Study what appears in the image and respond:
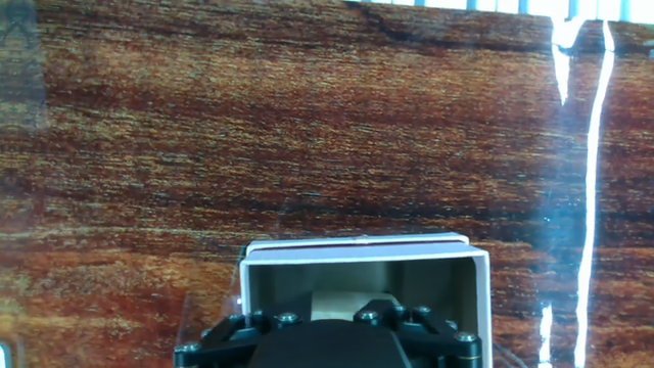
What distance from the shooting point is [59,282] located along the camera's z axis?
33.6 cm

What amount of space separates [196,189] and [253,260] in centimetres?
9.5

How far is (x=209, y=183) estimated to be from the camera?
341mm

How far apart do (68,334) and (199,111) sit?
18.8cm

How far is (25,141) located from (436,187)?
0.30 metres

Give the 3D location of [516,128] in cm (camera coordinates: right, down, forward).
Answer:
(14.2, -4.8, 35.4)

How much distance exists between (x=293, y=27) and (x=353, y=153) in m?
0.10

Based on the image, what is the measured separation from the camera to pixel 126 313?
1.116 ft

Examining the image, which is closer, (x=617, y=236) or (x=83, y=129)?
(x=83, y=129)

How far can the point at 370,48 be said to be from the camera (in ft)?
1.14

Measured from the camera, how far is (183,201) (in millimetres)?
340

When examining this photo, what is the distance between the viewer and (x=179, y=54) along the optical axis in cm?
33.8

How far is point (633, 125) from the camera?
1.182 ft

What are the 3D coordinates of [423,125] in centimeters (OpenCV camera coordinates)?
(7.0, -5.0, 35.0)

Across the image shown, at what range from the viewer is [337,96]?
34.6cm

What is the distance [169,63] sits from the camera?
13.28 inches

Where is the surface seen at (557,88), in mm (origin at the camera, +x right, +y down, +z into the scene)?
(174, -78, 356)

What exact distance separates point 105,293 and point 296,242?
0.15 metres

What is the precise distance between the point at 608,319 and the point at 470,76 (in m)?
0.22

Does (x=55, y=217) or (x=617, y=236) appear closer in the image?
(x=55, y=217)
